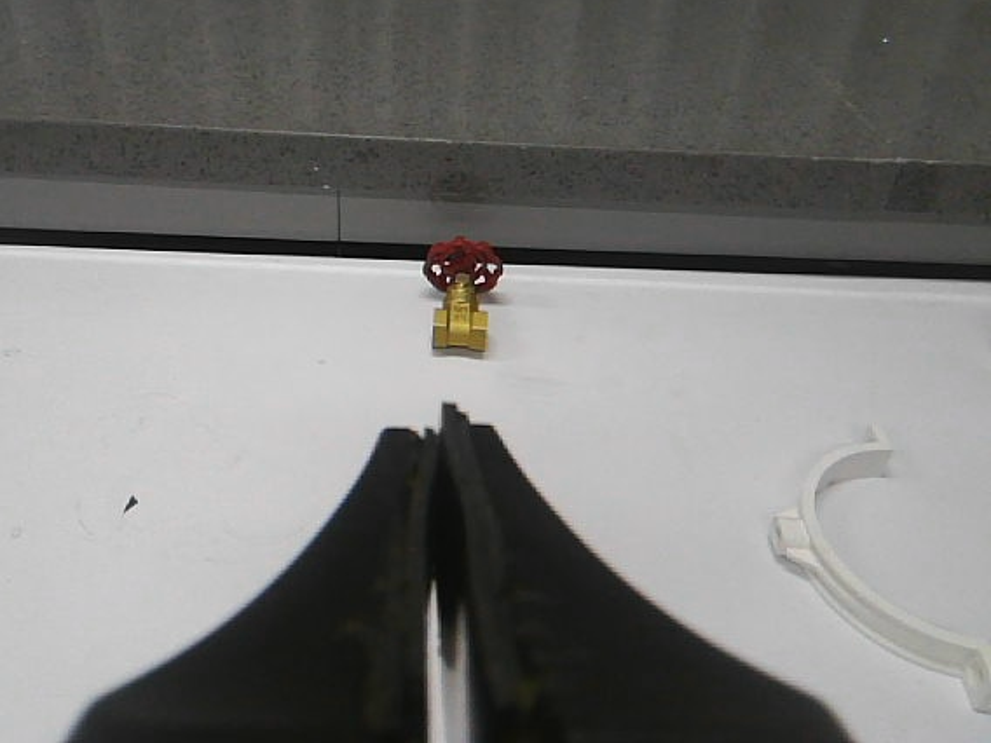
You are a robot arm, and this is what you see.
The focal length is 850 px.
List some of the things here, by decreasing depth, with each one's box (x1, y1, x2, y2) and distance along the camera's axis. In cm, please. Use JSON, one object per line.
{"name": "brass valve with red handle", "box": [424, 237, 502, 352], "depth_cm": 56.0}
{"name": "white curved plastic part", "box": [771, 427, 991, 713], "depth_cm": 40.9}

